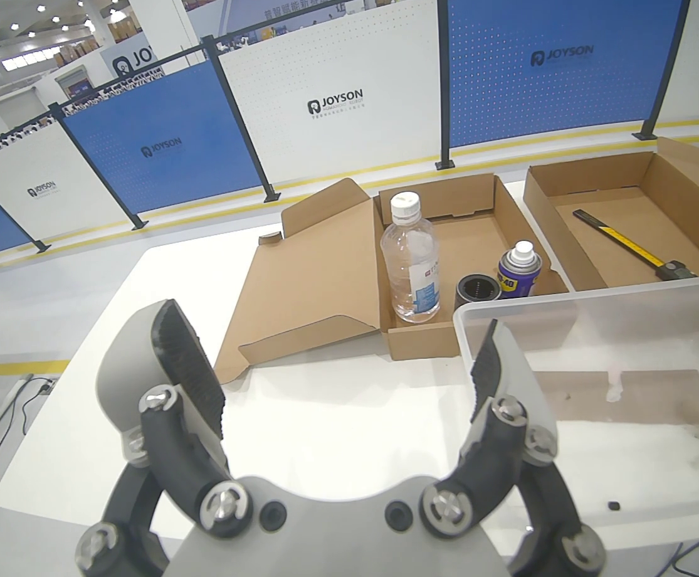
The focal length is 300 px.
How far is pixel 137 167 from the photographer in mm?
2599

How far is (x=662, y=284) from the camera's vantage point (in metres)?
0.289

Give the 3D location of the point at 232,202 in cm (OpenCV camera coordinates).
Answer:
(-109.1, -80.8, 278.8)

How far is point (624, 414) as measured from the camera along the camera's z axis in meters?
0.300

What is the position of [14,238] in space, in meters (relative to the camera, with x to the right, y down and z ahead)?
(-4.069, -0.626, 3.247)

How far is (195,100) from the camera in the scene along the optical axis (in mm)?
2204

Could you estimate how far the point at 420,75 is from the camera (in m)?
2.072

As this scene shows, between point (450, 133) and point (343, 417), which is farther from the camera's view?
point (450, 133)

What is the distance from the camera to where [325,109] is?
2247 mm

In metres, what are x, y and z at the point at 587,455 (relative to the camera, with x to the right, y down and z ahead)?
(0.235, 0.164, 0.282)

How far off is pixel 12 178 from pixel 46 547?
411.4 centimetres

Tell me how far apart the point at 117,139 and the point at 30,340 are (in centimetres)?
176.9

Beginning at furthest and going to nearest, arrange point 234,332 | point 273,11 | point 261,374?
point 273,11 > point 234,332 > point 261,374

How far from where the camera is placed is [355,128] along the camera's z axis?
91.93 inches

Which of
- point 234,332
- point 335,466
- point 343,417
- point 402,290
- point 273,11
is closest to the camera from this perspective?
point 335,466

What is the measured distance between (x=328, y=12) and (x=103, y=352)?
2365 millimetres

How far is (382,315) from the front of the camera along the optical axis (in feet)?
1.276

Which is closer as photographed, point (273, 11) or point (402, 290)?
point (402, 290)

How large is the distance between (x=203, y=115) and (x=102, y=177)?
1.292m

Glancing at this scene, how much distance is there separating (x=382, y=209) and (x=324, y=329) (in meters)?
0.308

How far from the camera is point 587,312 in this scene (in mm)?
313

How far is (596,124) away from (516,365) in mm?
3014

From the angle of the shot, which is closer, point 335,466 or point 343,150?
point 335,466
